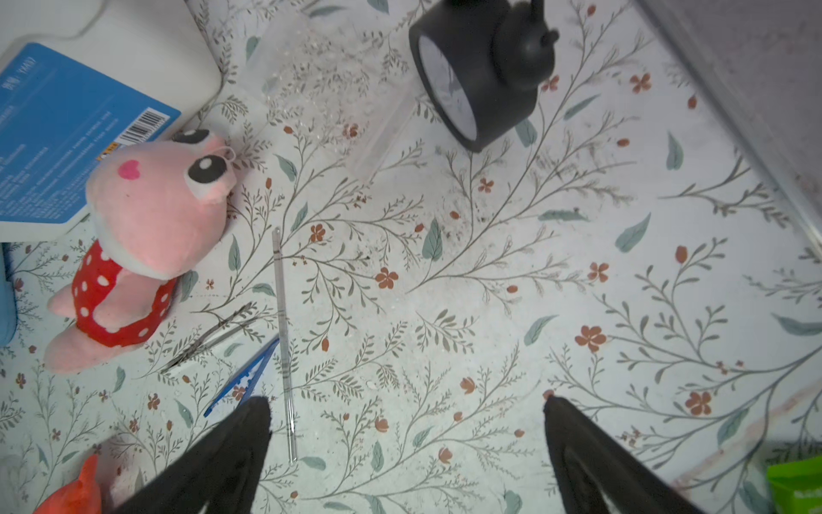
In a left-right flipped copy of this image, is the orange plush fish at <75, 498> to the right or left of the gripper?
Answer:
Right.
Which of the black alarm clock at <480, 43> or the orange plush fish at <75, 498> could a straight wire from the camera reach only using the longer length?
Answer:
The orange plush fish.
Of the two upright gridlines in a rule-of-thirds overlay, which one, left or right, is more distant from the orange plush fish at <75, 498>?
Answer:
Right.
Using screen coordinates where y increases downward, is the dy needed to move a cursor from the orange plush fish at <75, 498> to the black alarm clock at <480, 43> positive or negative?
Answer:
Negative.
